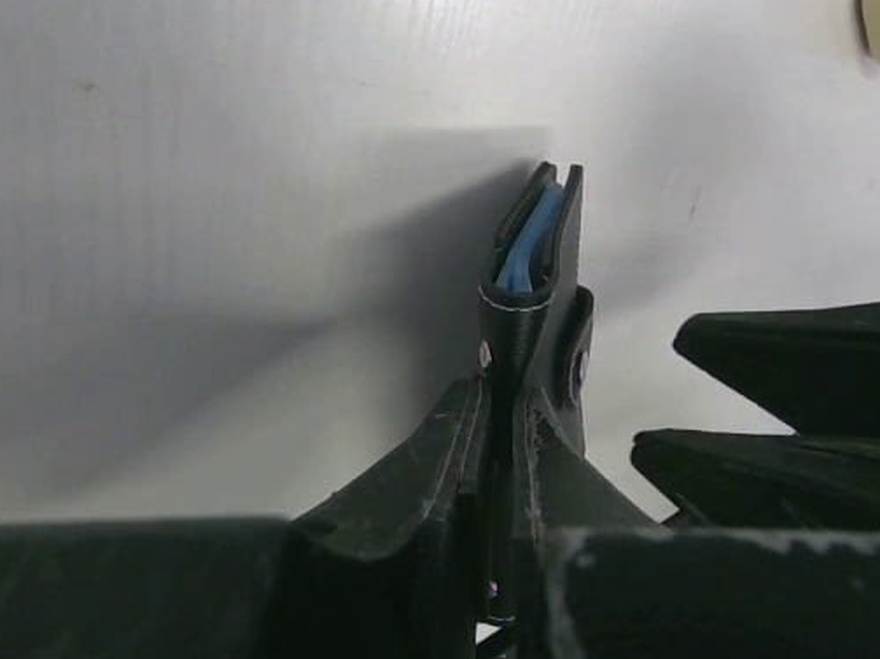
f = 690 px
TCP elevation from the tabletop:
4.5 cm
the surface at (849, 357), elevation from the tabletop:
8.7 cm
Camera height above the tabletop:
12.9 cm
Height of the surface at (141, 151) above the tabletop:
0.0 cm
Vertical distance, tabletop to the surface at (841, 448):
10.1 cm
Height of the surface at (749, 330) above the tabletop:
6.1 cm
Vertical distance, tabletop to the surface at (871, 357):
9.2 cm
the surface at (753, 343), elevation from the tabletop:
6.3 cm
